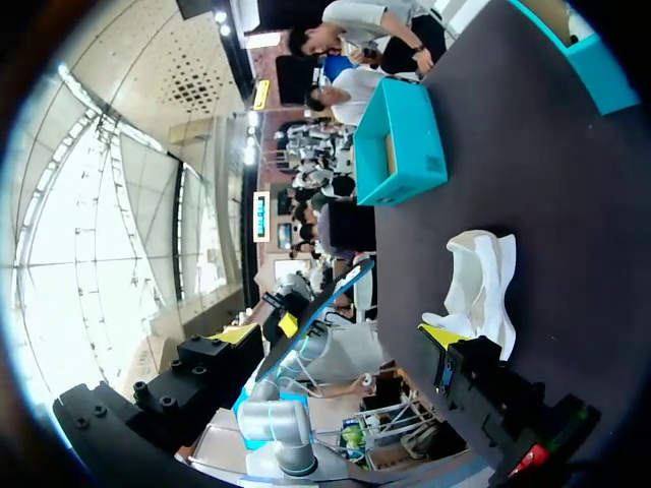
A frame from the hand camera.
### Which is nearer to the camera, would you say: the shoe @ (484, 280) or the spot at (237, 259)?
the shoe @ (484, 280)

### The spot at (198, 179) closer than the spot at (201, 92)?
no

### Camera distance of the spot at (216, 175)? Round it.
roughly 5.6 meters

### Quick check: how far is the spot at (492, 142) from the spot at (198, 179)? Round it.
roughly 7.2 meters

